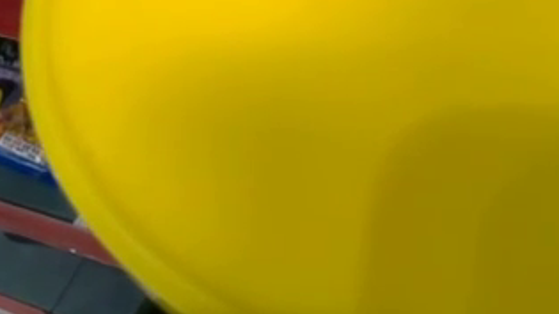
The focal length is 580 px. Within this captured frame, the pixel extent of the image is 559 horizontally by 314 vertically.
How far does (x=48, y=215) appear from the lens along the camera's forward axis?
79.2 cm

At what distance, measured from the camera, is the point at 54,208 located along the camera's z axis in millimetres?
795

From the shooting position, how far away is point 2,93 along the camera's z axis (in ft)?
3.000

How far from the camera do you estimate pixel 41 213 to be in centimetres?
79.5
